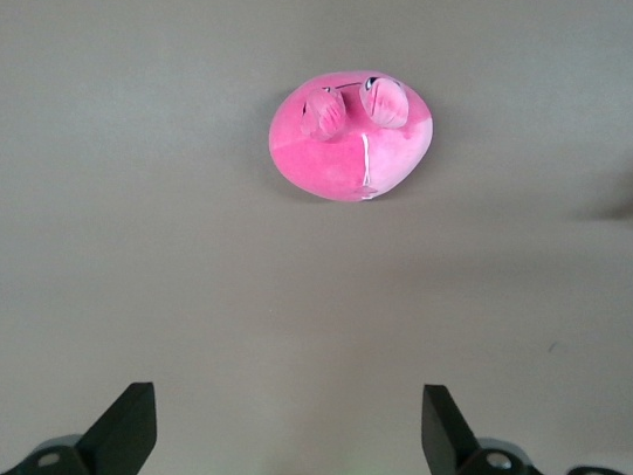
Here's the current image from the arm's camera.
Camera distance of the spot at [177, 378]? 690 millimetres
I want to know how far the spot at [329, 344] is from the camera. 668 millimetres
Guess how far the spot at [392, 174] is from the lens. 509 millimetres
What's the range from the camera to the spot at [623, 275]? 629 millimetres
